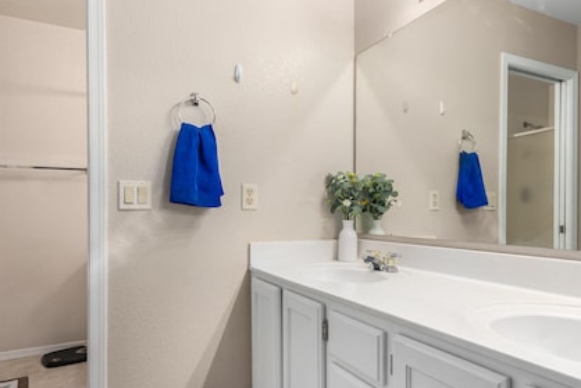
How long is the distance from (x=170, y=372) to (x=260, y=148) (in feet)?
3.33

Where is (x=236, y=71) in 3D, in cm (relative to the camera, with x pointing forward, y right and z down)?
(188, -22, -53)

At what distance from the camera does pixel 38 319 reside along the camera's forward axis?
10.4 ft

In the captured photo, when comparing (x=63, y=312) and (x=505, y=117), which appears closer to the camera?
(x=505, y=117)

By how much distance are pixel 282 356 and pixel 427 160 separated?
3.21 feet

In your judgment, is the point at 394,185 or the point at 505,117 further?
the point at 394,185

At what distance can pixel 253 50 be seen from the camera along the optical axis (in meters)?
1.92

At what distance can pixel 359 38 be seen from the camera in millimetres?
2129

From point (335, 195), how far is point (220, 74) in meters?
0.74

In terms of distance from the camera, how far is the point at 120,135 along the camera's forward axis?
1687mm

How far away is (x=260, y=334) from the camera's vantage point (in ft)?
5.66

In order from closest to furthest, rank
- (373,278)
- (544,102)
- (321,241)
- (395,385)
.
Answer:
(395,385)
(544,102)
(373,278)
(321,241)

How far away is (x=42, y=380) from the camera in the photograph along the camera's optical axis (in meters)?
2.70

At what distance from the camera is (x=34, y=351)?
316cm

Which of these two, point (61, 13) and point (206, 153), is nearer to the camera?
point (206, 153)

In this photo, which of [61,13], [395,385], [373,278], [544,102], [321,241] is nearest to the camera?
[395,385]

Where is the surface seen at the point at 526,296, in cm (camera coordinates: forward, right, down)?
(111, 68, 29)

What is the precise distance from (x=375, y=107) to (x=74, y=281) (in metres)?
2.61

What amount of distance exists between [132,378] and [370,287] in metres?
1.04

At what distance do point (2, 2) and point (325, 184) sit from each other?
2.49 m

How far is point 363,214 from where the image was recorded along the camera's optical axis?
2066 millimetres

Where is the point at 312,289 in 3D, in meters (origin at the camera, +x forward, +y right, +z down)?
(1.28, 0.07, 0.30)

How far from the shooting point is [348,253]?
195cm
